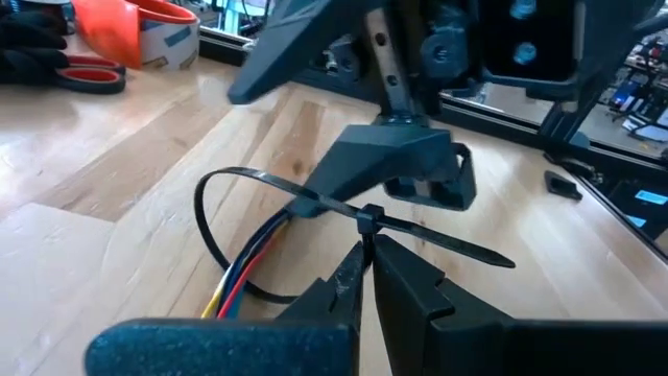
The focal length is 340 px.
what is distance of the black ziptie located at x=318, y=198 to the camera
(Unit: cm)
13 centimeters
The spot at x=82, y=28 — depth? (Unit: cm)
37 centimeters
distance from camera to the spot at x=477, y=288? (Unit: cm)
20 centimeters
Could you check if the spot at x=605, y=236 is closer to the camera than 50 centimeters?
yes
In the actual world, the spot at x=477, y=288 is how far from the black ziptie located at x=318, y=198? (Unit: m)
0.13 meters
